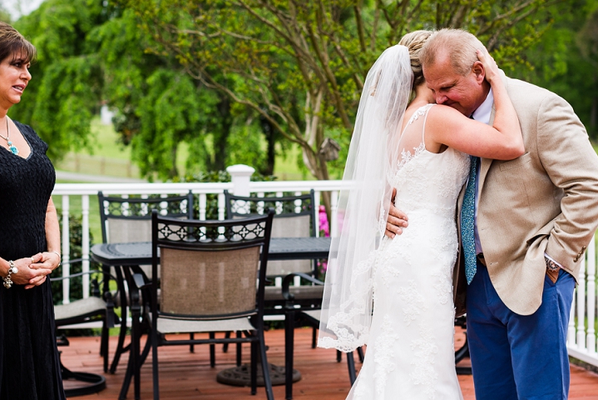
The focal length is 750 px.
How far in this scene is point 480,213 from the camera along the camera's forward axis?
2553 mm

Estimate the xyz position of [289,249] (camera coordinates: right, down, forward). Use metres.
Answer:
(-0.05, 0.29, 4.42)

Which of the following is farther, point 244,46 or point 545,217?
point 244,46

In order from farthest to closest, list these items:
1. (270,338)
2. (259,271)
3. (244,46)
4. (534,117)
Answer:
(244,46) > (270,338) > (259,271) > (534,117)

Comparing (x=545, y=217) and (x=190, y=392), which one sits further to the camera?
(x=190, y=392)

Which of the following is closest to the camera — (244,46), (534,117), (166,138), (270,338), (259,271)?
(534,117)

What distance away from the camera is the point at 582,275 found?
16.5ft

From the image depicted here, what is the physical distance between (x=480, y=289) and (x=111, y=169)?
31179mm

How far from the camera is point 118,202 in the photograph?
16.7 ft

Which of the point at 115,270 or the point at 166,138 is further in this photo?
the point at 166,138

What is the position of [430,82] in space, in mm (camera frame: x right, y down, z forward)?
(445, -396, 2551)

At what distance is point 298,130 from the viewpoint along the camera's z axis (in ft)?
27.9

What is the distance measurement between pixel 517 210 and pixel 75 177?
98.2ft

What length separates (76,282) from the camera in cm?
606

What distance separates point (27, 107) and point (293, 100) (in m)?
6.53

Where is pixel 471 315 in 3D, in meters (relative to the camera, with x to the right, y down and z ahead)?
(0.63, 0.42, 2.73)

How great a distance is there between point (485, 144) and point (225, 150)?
485 inches

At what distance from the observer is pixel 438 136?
2.55 m

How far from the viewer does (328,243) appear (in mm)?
4615

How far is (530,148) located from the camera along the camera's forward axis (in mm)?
2420

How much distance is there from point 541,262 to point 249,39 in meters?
5.40

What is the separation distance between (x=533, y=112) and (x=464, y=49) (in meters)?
0.30

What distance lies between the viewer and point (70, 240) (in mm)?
6231
